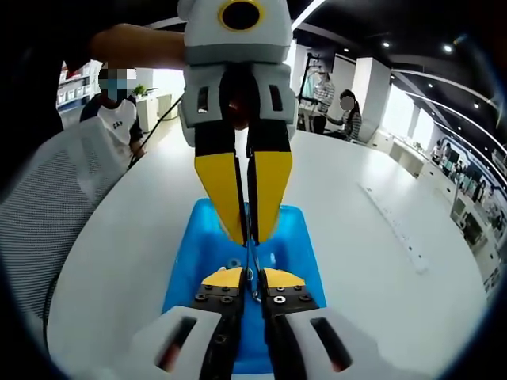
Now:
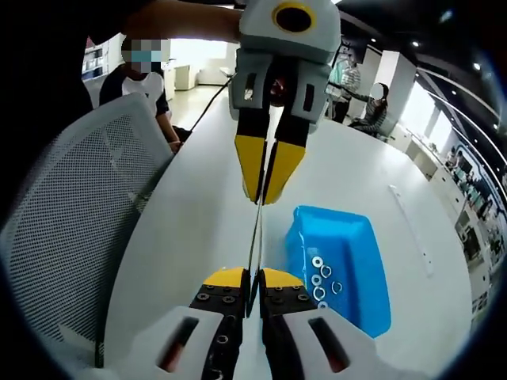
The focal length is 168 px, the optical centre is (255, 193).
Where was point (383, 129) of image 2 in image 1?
[363, 136]
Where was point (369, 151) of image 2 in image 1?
[335, 153]
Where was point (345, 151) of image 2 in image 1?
[304, 155]
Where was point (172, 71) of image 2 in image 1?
[154, 100]
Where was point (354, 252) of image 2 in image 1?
[289, 253]
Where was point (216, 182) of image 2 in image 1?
[152, 191]
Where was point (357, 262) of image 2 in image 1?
[292, 265]
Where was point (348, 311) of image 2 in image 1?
hidden
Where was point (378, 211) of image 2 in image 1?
[337, 208]
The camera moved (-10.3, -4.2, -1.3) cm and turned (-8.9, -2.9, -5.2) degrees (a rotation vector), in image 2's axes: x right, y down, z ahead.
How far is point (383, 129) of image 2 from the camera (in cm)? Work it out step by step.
Match in image 1: (363, 136)
Lens distortion: too large to triangulate
Estimated depth: about 159.0 cm
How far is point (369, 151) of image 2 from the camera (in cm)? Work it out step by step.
Match in image 1: (335, 153)
Lens distortion: too large to triangulate
Estimated depth: about 53.3 cm
